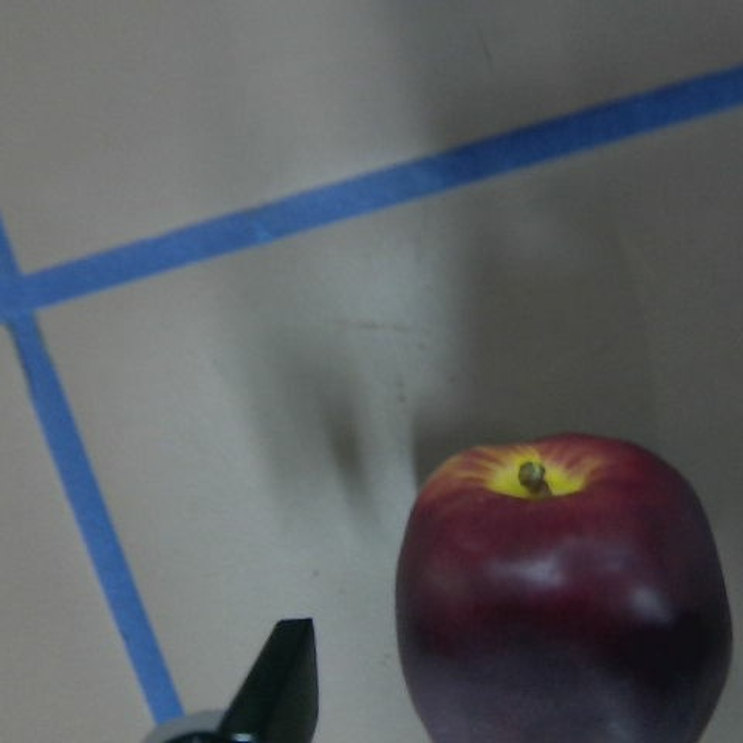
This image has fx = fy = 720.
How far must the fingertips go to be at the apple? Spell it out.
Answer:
two centimetres
